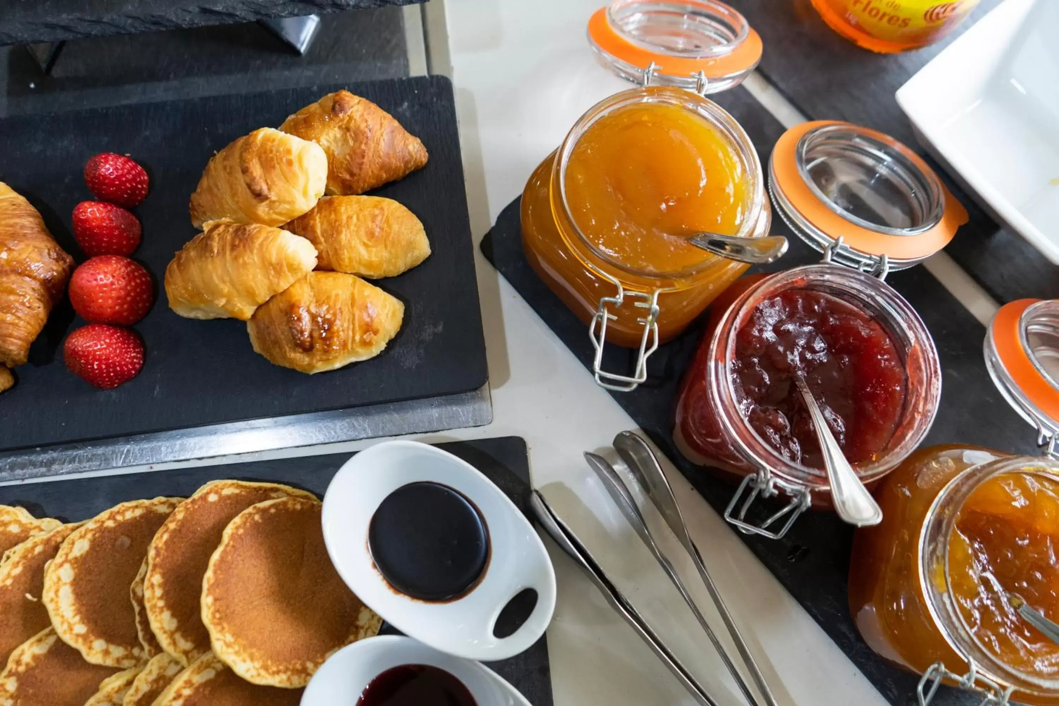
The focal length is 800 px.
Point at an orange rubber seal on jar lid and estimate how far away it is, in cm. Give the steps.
Pixel: (844, 225)
Endpoints: (772, 163), (948, 244)
Apparent span = √((948 - 772)² + (244 - 163)²) = 194 px
True span ≈ 10.3 cm
Distance from the camera = focal length × true span / apparent span = 800 × 10.3 / 194 = 42.5 cm
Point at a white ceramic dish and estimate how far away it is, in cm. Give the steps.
Pixel: (463, 611)
Endpoints: (340, 469), (539, 636)
Apparent span = √((539 - 340)² + (636 - 469)²) = 260 px
True span ≈ 12.4 cm
Distance from the camera = focal length × true span / apparent span = 800 × 12.4 / 260 = 38.2 cm
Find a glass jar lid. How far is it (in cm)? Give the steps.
Pixel: (860, 195)
Endpoints: (773, 155), (951, 239)
Apparent span = √((951 - 773)² + (239 - 155)²) = 197 px
True span ≈ 11.1 cm
Distance from the camera = focal length × true span / apparent span = 800 × 11.1 / 197 = 45.1 cm
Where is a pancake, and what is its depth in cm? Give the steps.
Pixel: (279, 595)
Endpoints: (266, 502), (293, 686)
Apparent span = √((293 - 266)² + (686 - 502)²) = 186 px
True span ≈ 9.3 cm
Distance from the camera = focal length × true span / apparent span = 800 × 9.3 / 186 = 40.0 cm
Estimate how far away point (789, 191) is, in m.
0.434
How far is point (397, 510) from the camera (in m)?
0.400
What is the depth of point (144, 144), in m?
0.485
